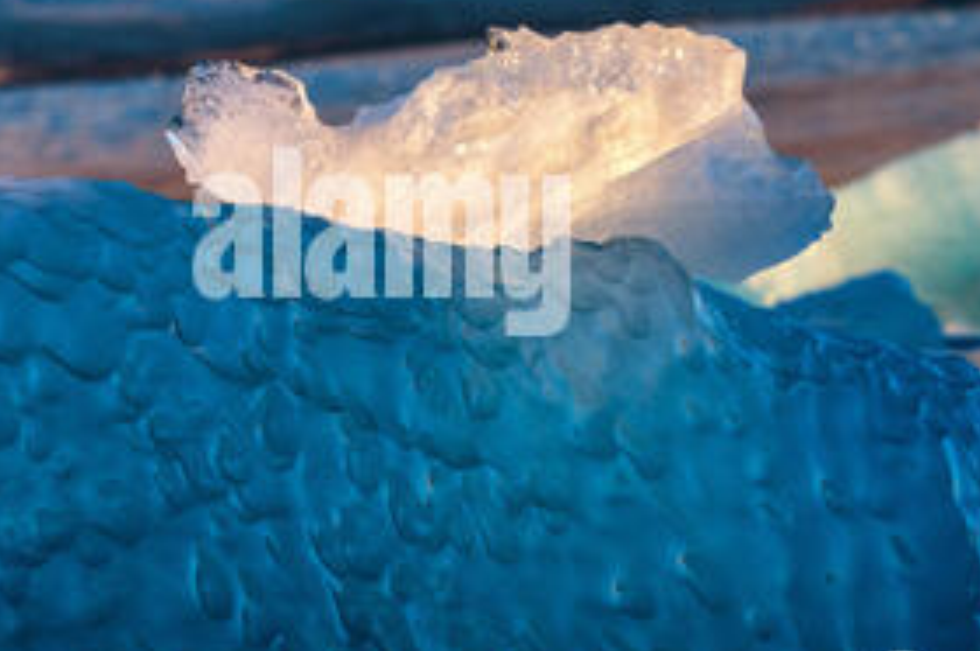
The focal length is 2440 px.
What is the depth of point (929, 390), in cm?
170.3
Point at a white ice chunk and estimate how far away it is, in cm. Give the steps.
Position in the image: (544, 124)
Edges: (187, 110), (824, 187)
Span in pixels = √((824 − 187)² + (187 − 110)²) = 642 px
Physical span ≈ 45.0 cm
Distance = focal length × physical span ÷ span in pixels = 2440 × 45.0 ÷ 642 = 171.0 cm
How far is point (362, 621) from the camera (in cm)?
154.0
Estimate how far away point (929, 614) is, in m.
1.61
